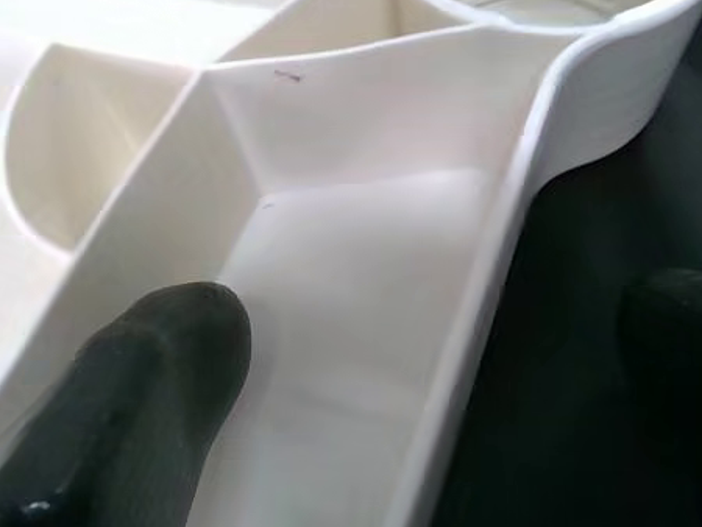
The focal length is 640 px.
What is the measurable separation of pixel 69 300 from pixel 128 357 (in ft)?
0.088

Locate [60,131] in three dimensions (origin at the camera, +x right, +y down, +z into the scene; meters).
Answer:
(-0.052, -0.024, 0.116)

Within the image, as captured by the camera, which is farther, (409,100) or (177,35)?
(177,35)

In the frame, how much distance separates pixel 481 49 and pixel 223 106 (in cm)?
4.5

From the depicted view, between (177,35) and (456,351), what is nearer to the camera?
(456,351)

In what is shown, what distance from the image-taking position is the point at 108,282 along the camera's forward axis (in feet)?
0.318

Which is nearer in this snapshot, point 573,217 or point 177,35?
point 573,217

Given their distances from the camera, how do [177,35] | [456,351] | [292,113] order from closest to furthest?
[456,351] < [292,113] < [177,35]

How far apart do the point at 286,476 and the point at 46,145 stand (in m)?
0.070

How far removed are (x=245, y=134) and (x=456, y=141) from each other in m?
0.039

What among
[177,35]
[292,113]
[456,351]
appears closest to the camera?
[456,351]

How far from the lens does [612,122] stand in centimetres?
11.5

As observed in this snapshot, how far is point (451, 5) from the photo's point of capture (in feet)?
0.336

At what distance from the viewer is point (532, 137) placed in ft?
0.298

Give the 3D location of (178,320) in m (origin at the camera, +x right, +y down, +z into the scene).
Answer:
(-0.021, 0.007, 0.081)

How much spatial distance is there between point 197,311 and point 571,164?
0.079 metres

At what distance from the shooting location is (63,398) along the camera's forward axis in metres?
0.064

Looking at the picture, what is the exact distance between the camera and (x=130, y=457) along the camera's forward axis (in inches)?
2.45

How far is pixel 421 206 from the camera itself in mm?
123

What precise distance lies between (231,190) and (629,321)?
75mm

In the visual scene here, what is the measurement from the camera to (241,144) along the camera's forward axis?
0.120 meters

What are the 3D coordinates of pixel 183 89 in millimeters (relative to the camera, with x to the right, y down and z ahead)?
(-28, -29, 106)

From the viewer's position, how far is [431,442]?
8.5cm
